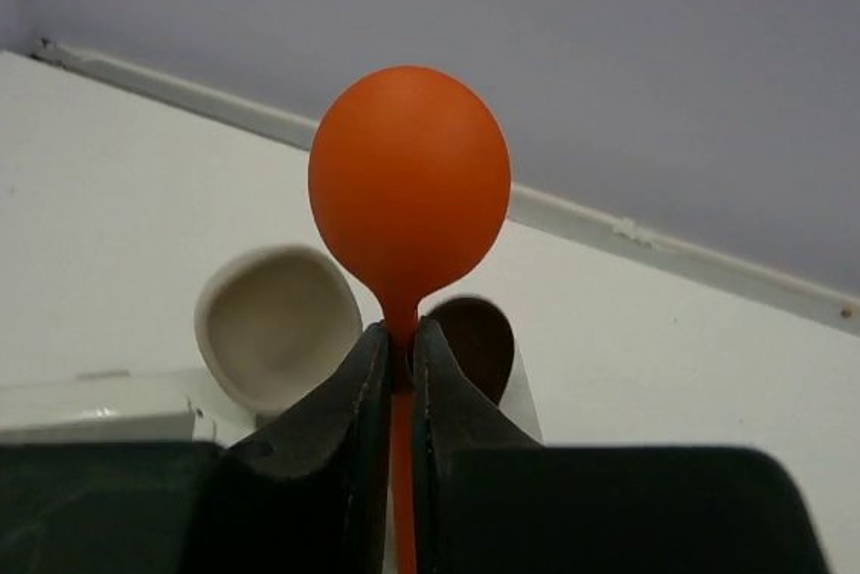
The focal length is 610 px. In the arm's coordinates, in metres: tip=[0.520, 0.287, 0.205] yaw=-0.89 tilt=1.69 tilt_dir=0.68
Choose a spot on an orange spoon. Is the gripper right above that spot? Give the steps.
Orange spoon: pixel (409, 179)
Spot straight below the gripper: (405, 337)
Gap right in the picture ≈ 0.002 m
Gap up in the picture ≈ -0.003 m
Picture right, in the arm's axes = (cos(yaw), sin(yaw)) = (cos(-0.89), sin(-0.89)) = (0.629, -0.777)
Picture up, in the arm's axes = (-sin(yaw), cos(yaw)) = (0.777, 0.629)
Move = gap right · picture right + gap up · picture up = 0.002 · (0.629, -0.777) + (-0.003) · (0.777, 0.629) = (-0.001, -0.003) m
New position = tip + move = (0.520, 0.287) + (-0.001, -0.003) = (0.519, 0.284) m
Length of the move = √((-0.001)² + (-0.003)²) = 0.003 m
Lined up (within 0.02 m)? 0.003 < 0.02, so yes
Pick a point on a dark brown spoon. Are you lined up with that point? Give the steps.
Dark brown spoon: pixel (471, 339)
Spot straight below the gripper: (405, 337)
Gap right in the picture ≈ 0.017 m
Gap up in the picture ≈ 0.008 m
Picture right, in the arm's axes = (cos(yaw), sin(yaw)) = (cos(-0.89), sin(-0.89)) = (0.629, -0.777)
Picture up, in the arm's axes = (-sin(yaw), cos(yaw)) = (0.777, 0.629)
Move = gap right · picture right + gap up · picture up = 0.017 · (0.629, -0.777) + 0.008 · (0.777, 0.629) = (0.017, -0.008) m
New position = tip + move = (0.520, 0.287) + (0.017, -0.008) = (0.537, 0.279) m
Length of the move = √(0.017² + (-0.008)²) = 0.019 m
Lined up (within 0.02 m)? 0.019 < 0.02, so yes
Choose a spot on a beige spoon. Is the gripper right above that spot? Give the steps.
Beige spoon: pixel (275, 324)
Spot straight below the gripper: (405, 337)
Gap right in the picture ≈ -0.038 m
Gap up in the picture ≈ 0.018 m
Picture right, in the arm's axes = (cos(yaw), sin(yaw)) = (cos(-0.89), sin(-0.89)) = (0.629, -0.777)
Picture up, in the arm's axes = (-sin(yaw), cos(yaw)) = (0.777, 0.629)
Move = gap right · picture right + gap up · picture up = -0.038 · (0.629, -0.777) + 0.018 · (0.777, 0.629) = (-0.010, 0.041) m
New position = tip + move = (0.520, 0.287) + (-0.010, 0.041) = (0.510, 0.328) m
Length of the move = √((-0.010)² + 0.041²) = 0.042 m
Lined up (within 0.02 m)? 0.042 ≥ 0.02, so no
